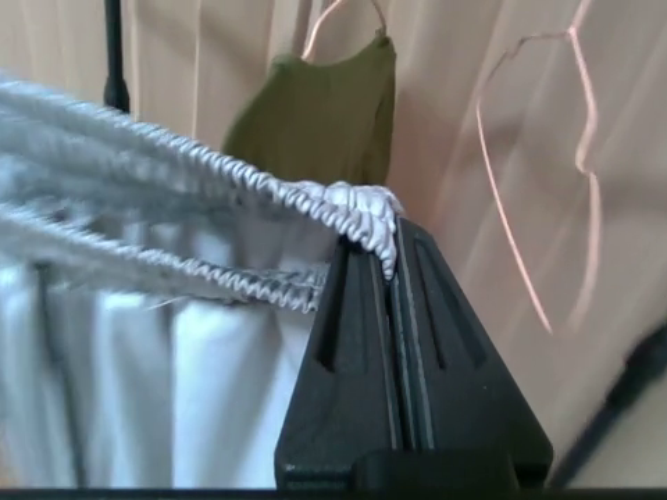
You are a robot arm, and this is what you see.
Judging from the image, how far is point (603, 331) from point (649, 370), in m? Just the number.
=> 0.310
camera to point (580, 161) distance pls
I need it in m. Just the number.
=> 0.570
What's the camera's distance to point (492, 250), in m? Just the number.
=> 0.680
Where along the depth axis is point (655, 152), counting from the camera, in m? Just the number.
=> 0.534
